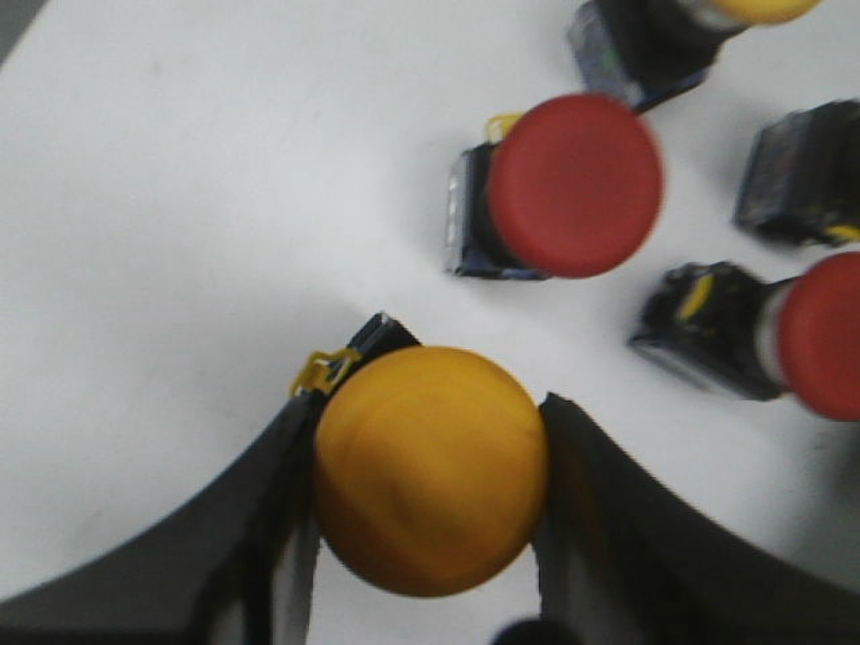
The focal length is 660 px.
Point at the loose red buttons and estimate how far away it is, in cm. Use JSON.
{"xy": [574, 184], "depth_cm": 14.0}
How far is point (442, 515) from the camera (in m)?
0.105
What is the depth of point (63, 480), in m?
0.194
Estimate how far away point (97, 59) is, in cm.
19.7
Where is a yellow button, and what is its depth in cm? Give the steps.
Location: (432, 468)
Endpoints: (431, 347), (431, 597)
Apparent span = 597 - 347 = 250 px
Real span: about 4.0 cm
Depth = focal length * real span / apparent span = 660 * 4.0 / 250 = 10.6 cm
